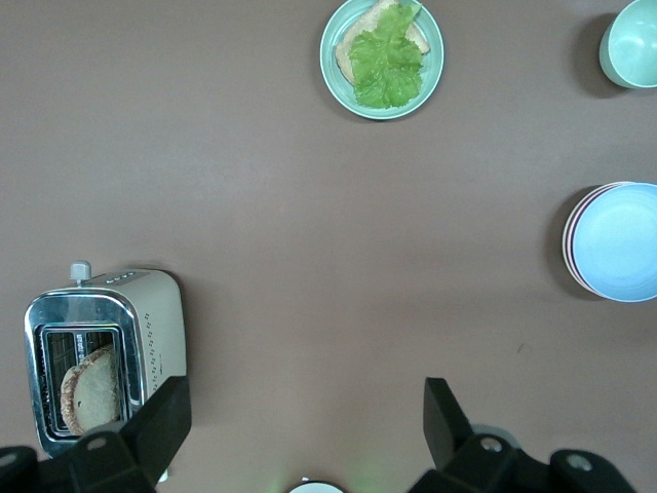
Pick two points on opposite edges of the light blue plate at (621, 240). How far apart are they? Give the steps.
Actual size ≈ 18.9 cm
Edge pixels: (614, 188), (614, 299)
Size in the image = 299 - 188 = 111 px
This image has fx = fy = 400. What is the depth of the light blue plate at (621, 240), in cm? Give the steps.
Depth = focal length × actual size / size in the image = 400 × 18.9 / 111 = 68.1 cm
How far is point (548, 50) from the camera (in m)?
0.656
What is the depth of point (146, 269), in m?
0.691
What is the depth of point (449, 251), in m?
0.695
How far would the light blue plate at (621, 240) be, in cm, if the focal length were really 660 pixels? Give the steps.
Depth = focal length × actual size / size in the image = 660 × 18.9 / 111 = 112.4 cm
